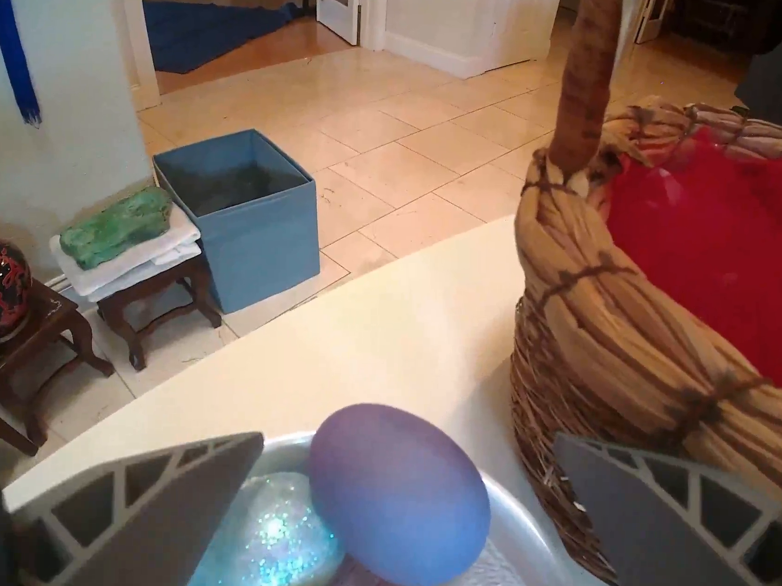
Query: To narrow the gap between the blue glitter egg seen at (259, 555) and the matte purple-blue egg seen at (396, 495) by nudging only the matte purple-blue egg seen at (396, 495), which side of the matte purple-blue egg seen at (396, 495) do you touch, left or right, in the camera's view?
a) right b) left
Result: a) right
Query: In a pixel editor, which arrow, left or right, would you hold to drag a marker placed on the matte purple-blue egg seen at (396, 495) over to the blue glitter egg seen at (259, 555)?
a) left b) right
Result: a) left
